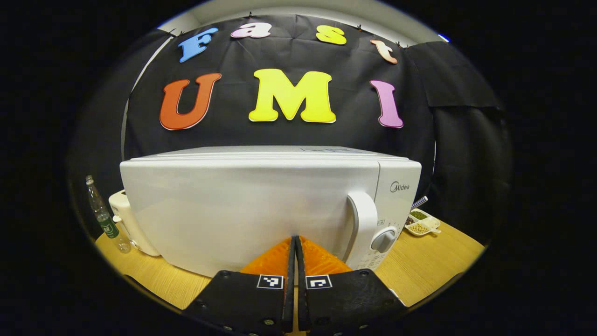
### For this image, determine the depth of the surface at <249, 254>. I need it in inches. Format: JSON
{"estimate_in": 5.2}

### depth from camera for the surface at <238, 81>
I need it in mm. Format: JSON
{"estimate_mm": 470}

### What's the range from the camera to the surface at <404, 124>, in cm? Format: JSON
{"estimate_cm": 58.0}

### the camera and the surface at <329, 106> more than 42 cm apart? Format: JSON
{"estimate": true}

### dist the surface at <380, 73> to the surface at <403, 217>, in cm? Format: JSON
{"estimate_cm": 82.2}

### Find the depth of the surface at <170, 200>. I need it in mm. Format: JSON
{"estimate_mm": 109}

